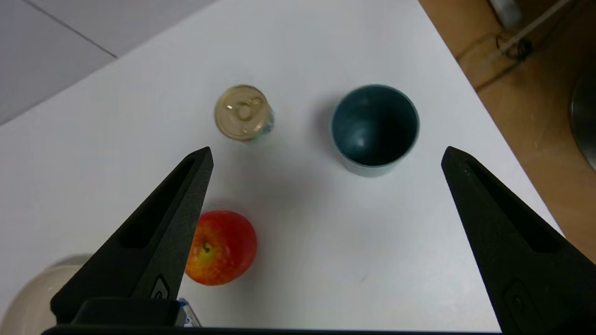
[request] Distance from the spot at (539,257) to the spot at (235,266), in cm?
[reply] about 26.9 cm
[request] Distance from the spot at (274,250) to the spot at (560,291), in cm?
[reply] about 31.0 cm
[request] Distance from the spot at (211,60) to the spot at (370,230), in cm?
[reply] about 30.1 cm
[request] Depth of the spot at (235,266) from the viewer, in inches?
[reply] about 11.9 in
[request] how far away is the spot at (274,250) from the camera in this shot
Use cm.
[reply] about 35.6 cm
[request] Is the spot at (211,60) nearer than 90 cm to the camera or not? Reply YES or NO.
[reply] YES
